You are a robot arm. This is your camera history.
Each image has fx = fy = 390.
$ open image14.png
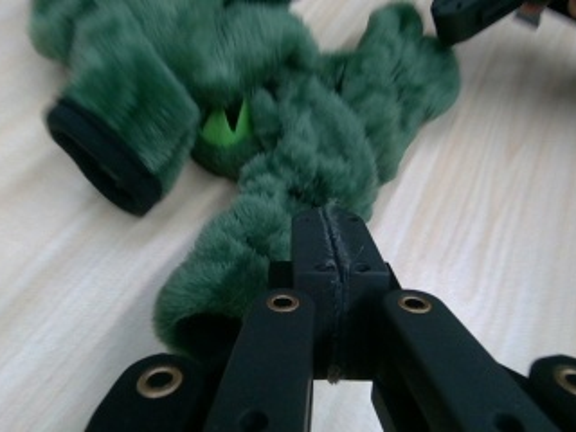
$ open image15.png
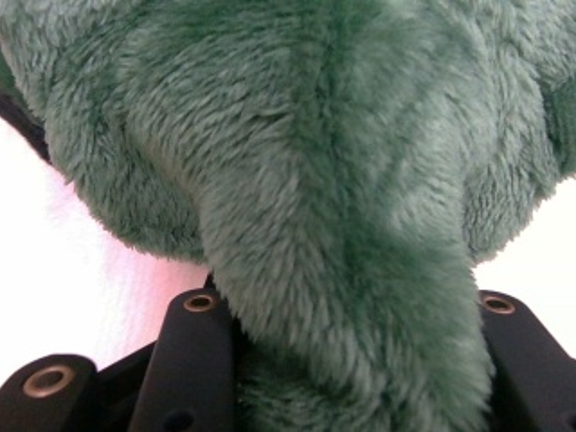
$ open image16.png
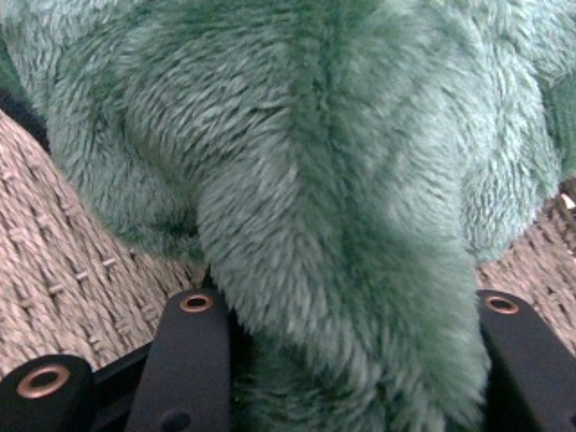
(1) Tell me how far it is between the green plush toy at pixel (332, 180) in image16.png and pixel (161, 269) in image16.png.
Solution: 10.7 cm
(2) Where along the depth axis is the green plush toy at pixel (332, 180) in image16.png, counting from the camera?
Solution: 7.0 cm
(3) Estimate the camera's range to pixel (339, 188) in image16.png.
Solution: 7.0 cm
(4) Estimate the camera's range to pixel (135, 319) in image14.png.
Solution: 14.5 cm
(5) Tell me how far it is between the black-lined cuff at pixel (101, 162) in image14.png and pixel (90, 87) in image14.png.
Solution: 2.6 cm
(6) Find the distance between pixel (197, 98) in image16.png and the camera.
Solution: 7.5 cm
